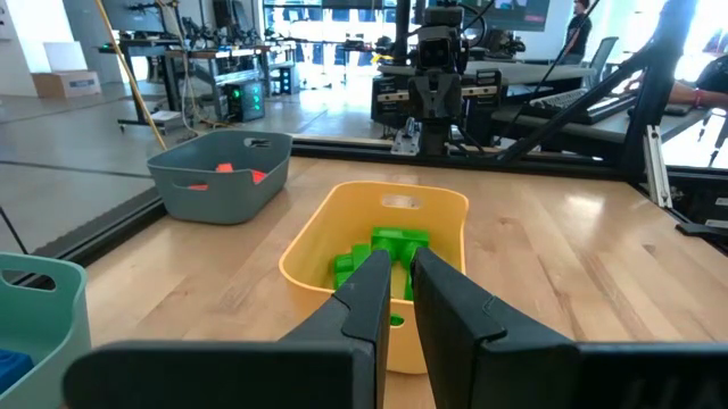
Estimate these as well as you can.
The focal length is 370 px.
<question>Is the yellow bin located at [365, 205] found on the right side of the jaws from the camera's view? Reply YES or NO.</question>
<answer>NO</answer>
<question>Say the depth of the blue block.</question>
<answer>9.7 inches</answer>
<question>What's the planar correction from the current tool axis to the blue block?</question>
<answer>left by 9.6 inches and down by 5.0 inches</answer>
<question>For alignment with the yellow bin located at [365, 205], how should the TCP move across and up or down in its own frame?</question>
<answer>left by 0.5 inches and down by 3.4 inches</answer>
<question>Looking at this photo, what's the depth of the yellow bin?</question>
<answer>16.7 inches</answer>
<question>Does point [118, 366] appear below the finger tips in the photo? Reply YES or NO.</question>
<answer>YES</answer>
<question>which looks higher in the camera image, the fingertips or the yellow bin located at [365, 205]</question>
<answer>the yellow bin located at [365, 205]</answer>
